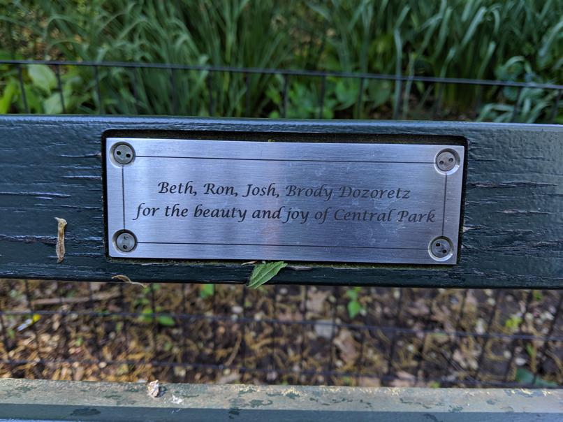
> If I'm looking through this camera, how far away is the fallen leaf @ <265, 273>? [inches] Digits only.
10.8
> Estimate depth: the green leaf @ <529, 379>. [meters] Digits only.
0.502
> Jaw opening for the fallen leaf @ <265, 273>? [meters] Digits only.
0.007
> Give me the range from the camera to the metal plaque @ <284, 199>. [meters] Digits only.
0.269
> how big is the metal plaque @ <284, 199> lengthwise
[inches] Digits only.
5.1
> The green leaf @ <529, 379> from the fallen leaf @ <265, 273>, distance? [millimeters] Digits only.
304
